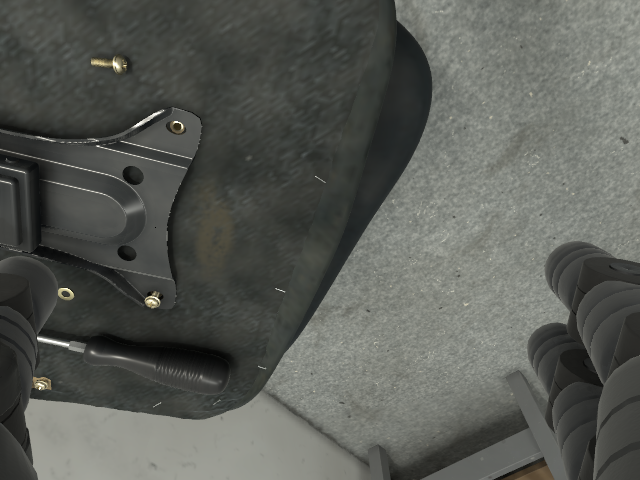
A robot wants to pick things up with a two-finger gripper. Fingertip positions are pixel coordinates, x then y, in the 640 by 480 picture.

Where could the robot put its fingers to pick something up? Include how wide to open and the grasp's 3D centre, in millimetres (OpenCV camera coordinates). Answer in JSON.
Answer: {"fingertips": [[101, 35], [133, 85]], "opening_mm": 33, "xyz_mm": [-131, -116, 295]}

